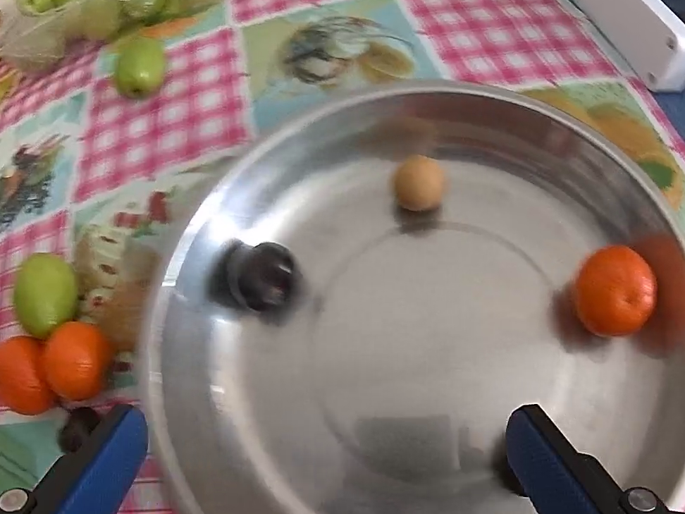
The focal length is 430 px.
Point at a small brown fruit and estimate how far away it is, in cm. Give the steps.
Location: (419, 182)
Endpoints: (418, 154), (418, 212)
Size in pixels = 212 - 154 = 58 px
Actual size ≈ 2.6 cm
Depth = focal length × actual size / size in pixels = 430 × 2.6 / 58 = 19.3 cm
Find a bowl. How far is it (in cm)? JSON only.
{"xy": [432, 365], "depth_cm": 17.0}
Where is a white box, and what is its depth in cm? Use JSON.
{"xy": [636, 20], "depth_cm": 18.7}
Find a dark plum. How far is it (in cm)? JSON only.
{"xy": [263, 275], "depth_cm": 17.4}
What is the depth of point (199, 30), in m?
0.28
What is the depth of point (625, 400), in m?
0.15
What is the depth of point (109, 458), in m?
0.09
